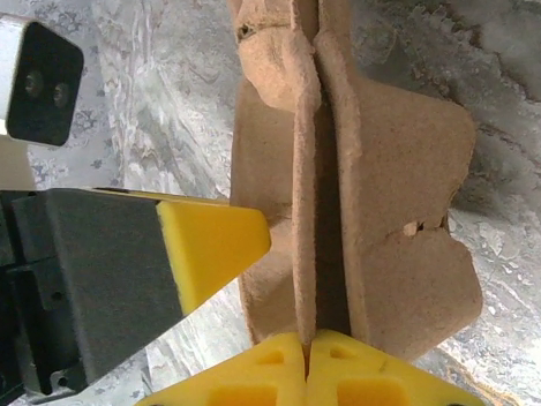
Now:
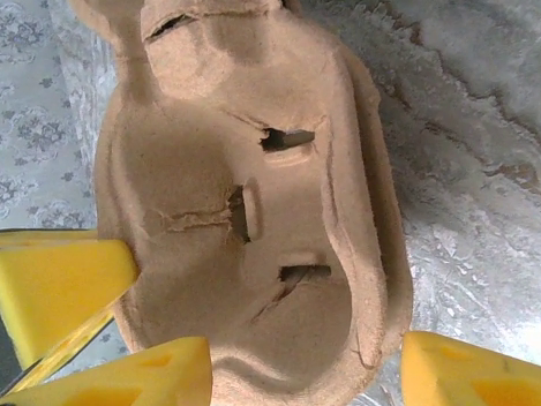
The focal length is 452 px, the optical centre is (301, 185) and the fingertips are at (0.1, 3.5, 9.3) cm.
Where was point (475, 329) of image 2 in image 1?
[516, 328]
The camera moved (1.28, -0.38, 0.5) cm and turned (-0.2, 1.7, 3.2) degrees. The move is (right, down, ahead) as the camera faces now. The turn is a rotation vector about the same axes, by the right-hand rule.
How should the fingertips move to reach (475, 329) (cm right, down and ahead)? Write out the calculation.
In image 1: (516, 328)
Lens distortion: small
Corrected for the turn = (516, 328) rotated by (0.2, -1.7, -3.2) degrees = (507, 313)
Disparity in x = 507 − 475 = 32 px
Pixels from centre = 507 − 301 = 206 px
Depth = (focal length × move right − pixels from centre × move ahead) / disparity = (452 × 1.28 − 206 × 0.5) / 32 = (578.56 − 103) / 32 = 475.56 / 32 = 14.9 cm
Right of the camera = (x − centre x) × depth / focal length = (475 − 301) × 14.9 / 452 = 5.7 cm
Down from the camera = (y − centre y) × depth / focal length = (329 − 185) × 14.9 / 452 = 4.7 cm
Offset = (right, down, depth) − fingertips = (5.7, 4.7, 14.9) − (0.1, 3.5, 9.3) = (5.6, 1.2, 5.6) cm
If I closed now, would that point be between the fingertips? no
